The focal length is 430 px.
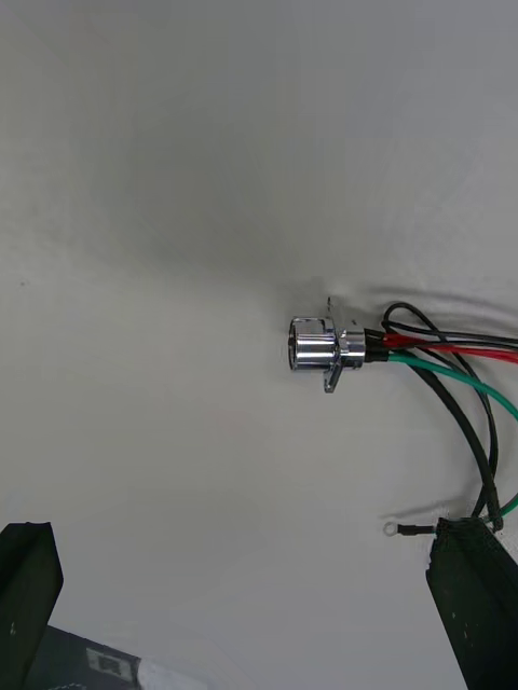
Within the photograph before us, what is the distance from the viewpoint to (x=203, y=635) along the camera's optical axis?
12.21 inches

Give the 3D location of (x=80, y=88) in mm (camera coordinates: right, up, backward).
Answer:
(-78, 113, -186)

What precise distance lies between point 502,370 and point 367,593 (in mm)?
161

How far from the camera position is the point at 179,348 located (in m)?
0.223

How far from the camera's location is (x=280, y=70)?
164mm

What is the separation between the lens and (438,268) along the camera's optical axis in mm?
177

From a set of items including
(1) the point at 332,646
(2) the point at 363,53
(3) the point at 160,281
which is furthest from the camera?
(1) the point at 332,646

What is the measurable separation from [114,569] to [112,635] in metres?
0.081

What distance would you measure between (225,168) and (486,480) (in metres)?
0.187

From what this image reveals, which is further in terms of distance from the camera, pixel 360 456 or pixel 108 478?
pixel 108 478

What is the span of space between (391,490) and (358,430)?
39 millimetres

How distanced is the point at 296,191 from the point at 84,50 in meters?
0.109

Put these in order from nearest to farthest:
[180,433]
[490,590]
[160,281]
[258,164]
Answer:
[490,590]
[258,164]
[160,281]
[180,433]

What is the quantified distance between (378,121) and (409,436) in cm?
14.3

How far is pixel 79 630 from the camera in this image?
13.81 inches

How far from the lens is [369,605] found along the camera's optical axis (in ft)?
0.842

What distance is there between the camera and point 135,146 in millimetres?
189

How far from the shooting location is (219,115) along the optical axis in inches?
6.93

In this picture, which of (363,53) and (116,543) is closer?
(363,53)

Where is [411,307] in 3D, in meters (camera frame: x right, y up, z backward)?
(0.068, 0.015, -0.183)

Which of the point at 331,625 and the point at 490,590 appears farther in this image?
the point at 331,625

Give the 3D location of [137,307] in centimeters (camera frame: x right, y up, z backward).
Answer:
(-6.1, 1.9, -22.0)

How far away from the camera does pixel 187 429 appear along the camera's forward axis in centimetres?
24.2
